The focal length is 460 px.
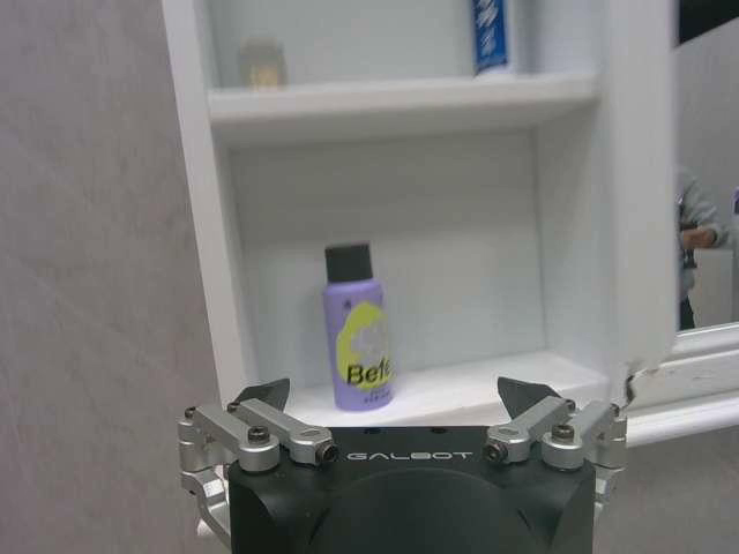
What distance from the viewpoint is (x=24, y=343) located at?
34.5 centimetres

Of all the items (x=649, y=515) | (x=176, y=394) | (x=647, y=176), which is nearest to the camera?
(x=647, y=176)

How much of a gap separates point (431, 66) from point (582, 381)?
28.0 cm

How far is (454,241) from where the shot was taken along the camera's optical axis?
407 millimetres

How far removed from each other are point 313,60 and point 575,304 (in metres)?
0.29

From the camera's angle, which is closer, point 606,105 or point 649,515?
point 606,105

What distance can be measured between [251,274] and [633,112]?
1.000ft

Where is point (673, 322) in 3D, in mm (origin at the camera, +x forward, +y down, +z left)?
(322, 28, -215)

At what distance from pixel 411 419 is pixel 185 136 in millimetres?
237

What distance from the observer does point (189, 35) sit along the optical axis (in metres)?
0.26

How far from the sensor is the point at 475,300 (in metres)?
0.41

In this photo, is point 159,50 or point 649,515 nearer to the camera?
point 159,50

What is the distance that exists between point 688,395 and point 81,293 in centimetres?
46.3

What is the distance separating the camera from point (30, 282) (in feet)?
1.12

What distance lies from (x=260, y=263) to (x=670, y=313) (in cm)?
31.3

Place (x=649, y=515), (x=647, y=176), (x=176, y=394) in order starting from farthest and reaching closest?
1. (x=649, y=515)
2. (x=176, y=394)
3. (x=647, y=176)

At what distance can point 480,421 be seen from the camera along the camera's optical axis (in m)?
0.33

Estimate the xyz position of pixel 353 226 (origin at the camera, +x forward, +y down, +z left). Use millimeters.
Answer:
(391, -48, 15)

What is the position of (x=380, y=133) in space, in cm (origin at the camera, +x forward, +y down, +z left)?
(35.7, -11.8, -0.7)

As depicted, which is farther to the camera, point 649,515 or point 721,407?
point 649,515

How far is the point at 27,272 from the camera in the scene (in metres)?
0.34

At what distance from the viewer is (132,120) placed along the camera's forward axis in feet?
1.11

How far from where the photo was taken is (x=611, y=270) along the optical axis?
32.0 cm
